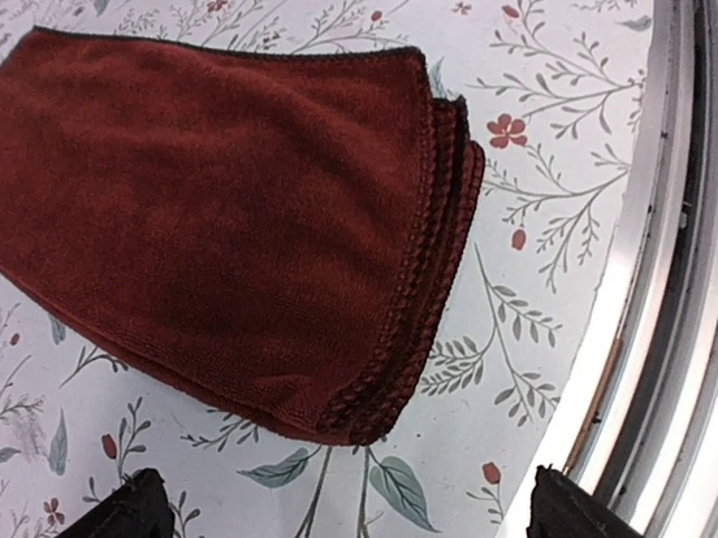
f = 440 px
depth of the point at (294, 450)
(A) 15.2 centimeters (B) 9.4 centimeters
A
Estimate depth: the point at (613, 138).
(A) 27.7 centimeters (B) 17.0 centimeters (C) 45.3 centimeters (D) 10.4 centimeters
B
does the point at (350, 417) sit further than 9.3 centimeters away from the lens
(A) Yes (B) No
A
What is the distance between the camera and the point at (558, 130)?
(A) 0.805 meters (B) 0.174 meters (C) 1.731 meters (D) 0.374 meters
B
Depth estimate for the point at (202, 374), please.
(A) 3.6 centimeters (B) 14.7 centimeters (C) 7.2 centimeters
B
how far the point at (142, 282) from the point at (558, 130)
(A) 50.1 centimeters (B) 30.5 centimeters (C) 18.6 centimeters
C
